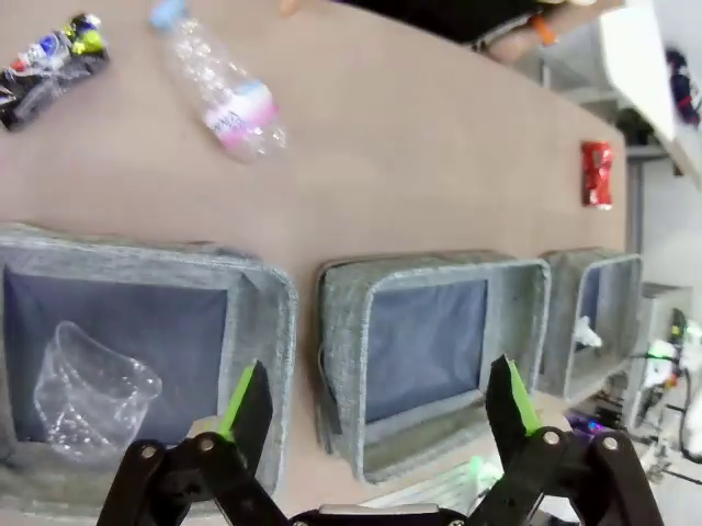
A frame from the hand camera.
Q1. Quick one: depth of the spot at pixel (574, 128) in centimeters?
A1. 61 cm

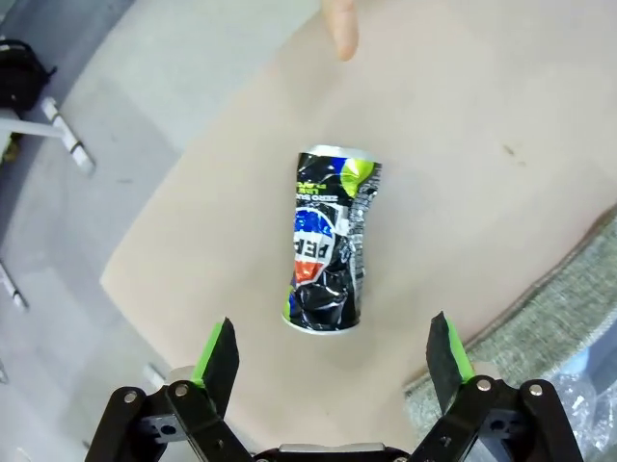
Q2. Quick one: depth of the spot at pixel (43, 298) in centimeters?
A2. 141 cm

